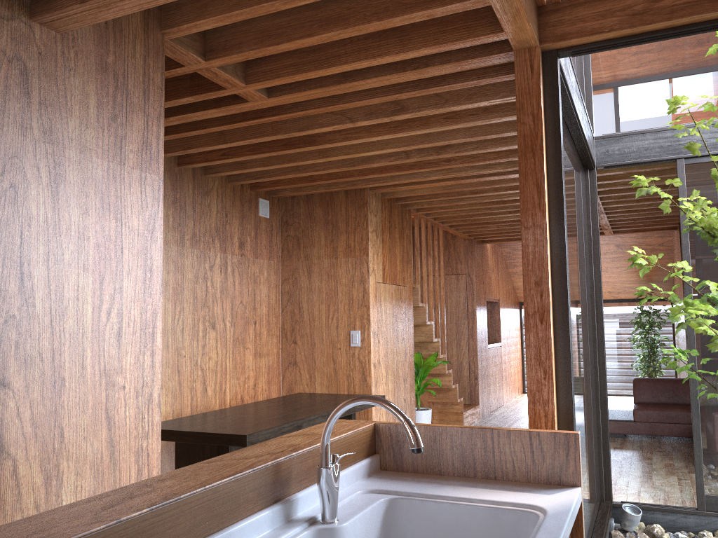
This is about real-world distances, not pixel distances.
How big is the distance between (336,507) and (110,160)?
134cm

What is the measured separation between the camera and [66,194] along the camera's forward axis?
1857 mm

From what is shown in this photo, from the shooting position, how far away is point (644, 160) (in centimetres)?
419

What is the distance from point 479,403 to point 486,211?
2.92 m

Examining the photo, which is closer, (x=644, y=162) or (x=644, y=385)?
(x=644, y=162)

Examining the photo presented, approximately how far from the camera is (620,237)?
29.1 feet

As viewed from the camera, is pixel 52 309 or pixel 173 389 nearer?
pixel 52 309

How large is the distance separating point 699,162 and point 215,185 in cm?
331

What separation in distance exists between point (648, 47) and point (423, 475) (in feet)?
12.3

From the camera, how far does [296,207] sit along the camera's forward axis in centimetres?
526

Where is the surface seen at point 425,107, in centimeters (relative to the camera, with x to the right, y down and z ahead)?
(29, -84, 317)

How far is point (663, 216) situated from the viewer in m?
6.69

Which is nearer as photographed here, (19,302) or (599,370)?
(19,302)

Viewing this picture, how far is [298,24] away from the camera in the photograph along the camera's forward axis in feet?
7.74

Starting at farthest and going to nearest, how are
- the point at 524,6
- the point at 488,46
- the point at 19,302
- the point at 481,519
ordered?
the point at 488,46
the point at 524,6
the point at 19,302
the point at 481,519

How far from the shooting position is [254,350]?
192 inches

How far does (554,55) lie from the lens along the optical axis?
8.09 feet

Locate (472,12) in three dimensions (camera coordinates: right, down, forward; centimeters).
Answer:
(39, -99, 237)

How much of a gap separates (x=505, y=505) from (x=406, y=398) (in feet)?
13.6

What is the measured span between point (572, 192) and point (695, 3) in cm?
134

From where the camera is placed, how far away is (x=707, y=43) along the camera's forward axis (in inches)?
162

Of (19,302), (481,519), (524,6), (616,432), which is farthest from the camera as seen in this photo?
(616,432)

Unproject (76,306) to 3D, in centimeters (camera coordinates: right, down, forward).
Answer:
(-88, 10, 187)
